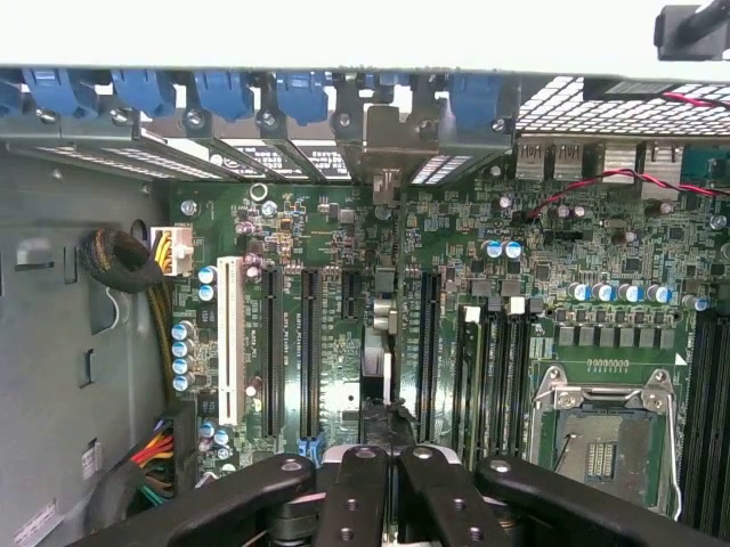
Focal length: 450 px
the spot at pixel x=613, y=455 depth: 238 millimeters
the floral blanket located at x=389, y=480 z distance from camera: no floral blanket in view
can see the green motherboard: YES
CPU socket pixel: x=599, y=438
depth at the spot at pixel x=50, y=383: 160 millimeters
